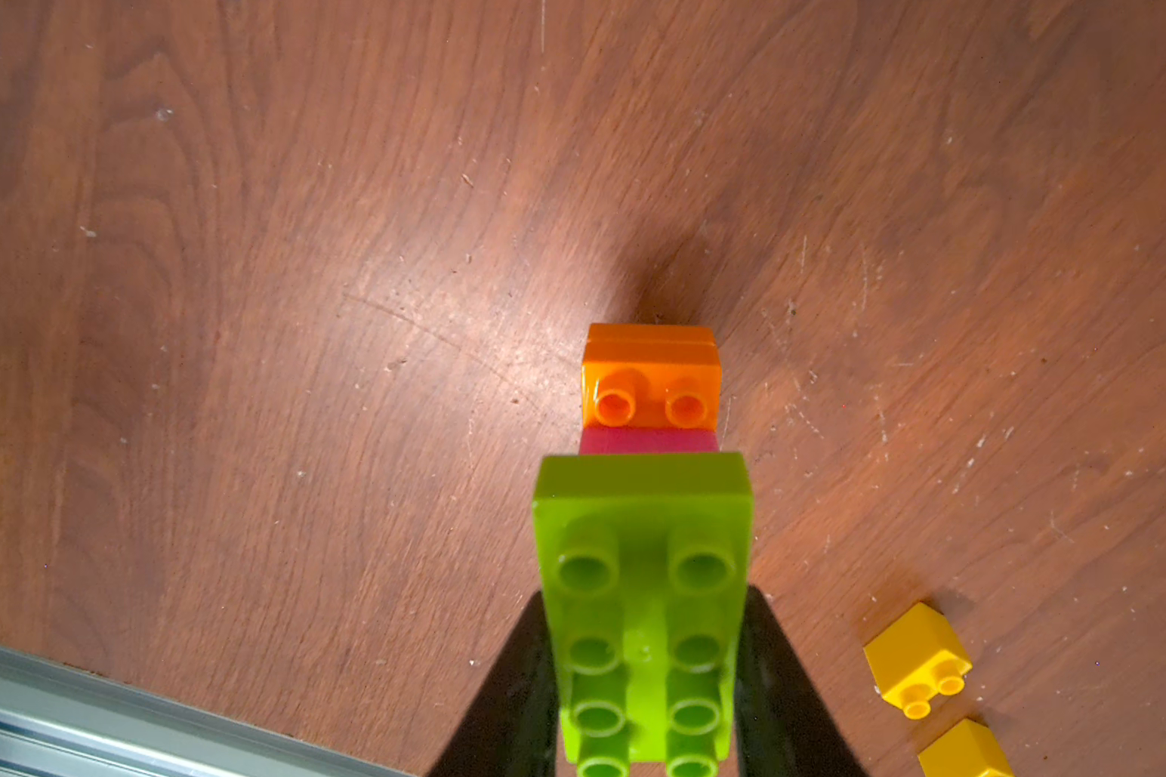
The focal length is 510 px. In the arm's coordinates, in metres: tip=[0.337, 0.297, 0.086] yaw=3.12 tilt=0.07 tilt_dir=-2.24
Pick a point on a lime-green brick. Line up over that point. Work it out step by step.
Lime-green brick: pixel (643, 523)
Where the gripper would land: (655, 621)
Offset right in the picture ≈ -0.002 m
Offset up in the picture ≈ 0.031 m
Picture right, in the arm's axes = (cos(yaw), sin(yaw)) = (cos(3.12), sin(3.12)) = (-1.000, 0.022)
Picture up, in the arm's axes = (-sin(yaw), cos(yaw)) = (-0.022, -1.000)
Move = offset right × picture right + offset up × picture up = -0.002 × (-1.000, 0.022) + 0.031 × (-0.022, -1.000) = (0.001, -0.031) m
Target = tip + move = (0.337, 0.297) + (0.001, -0.031) = (0.338, 0.266) m
Distance to move = √(0.001² + (-0.031)²) = 0.031 m
Lined up to begin with (within 0.02 m)? 0.031 ≥ 0.02, so no
